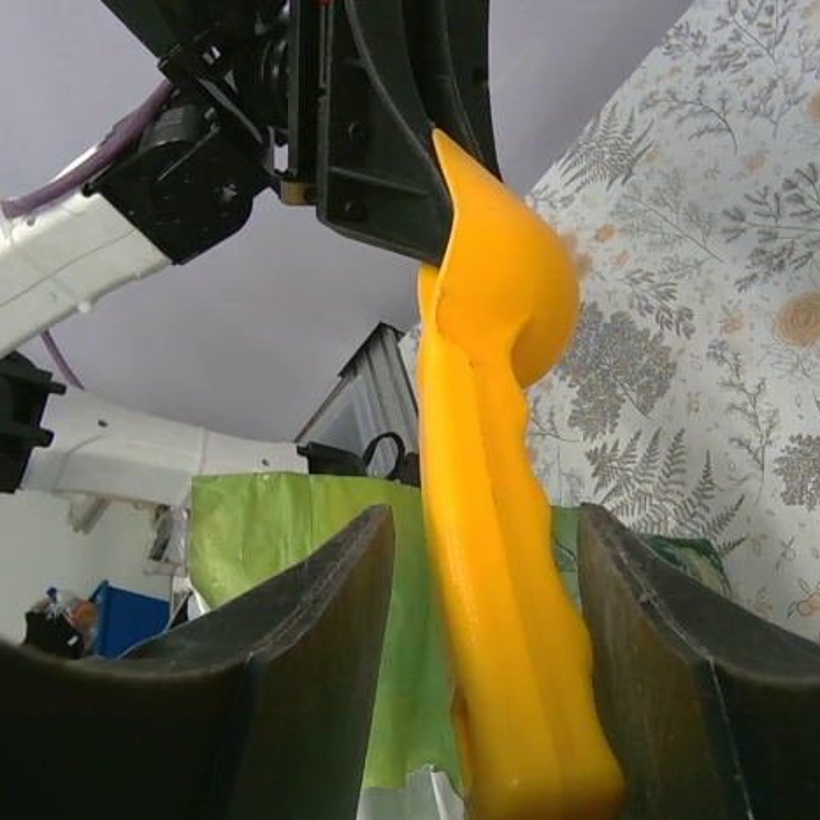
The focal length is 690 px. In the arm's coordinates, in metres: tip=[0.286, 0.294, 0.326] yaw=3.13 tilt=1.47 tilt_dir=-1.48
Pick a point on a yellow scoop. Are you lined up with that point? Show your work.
Yellow scoop: at (545, 780)
Spot straight below the gripper: (485, 517)
Gap right in the picture ≈ 0.028 m
Gap up in the picture ≈ -0.054 m
Picture right, in the arm's axes = (cos(yaw), sin(yaw)) = (cos(3.13), sin(3.13)) = (-1.000, 0.012)
Picture up, in the arm's axes = (-sin(yaw), cos(yaw)) = (-0.012, -1.000)
Move = gap right × picture right + gap up × picture up = 0.028 × (-1.000, 0.012) + (-0.054) × (-0.012, -1.000) = (-0.027, 0.054) m
Target = tip + move = (0.286, 0.294) + (-0.027, 0.054) = (0.259, 0.348) m
Distance to move = √((-0.027)² + 0.054²) = 0.060 m
Lined up (within 0.02 m)? 0.060 ≥ 0.02, so no
